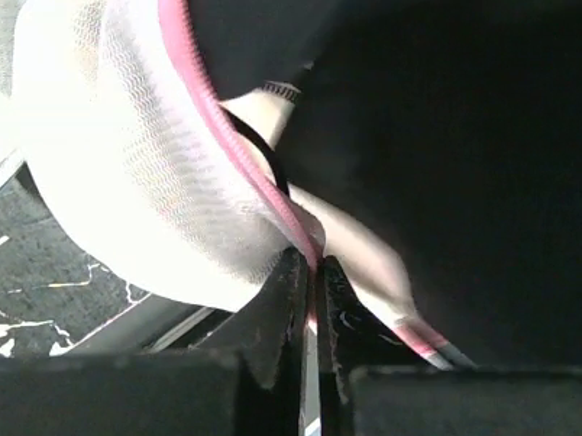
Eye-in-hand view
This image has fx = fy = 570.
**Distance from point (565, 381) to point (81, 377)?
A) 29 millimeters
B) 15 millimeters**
A

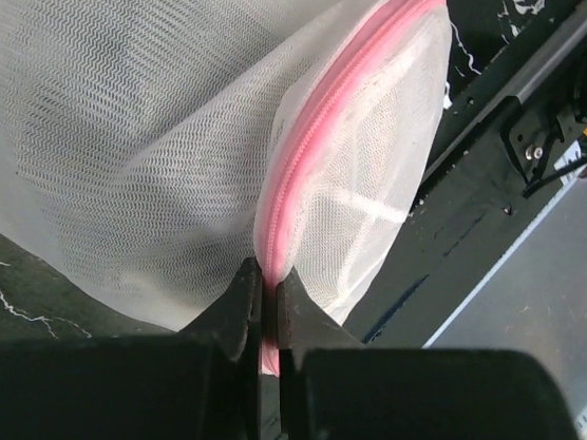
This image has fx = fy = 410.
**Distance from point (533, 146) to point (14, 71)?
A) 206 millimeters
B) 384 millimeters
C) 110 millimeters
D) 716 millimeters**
B

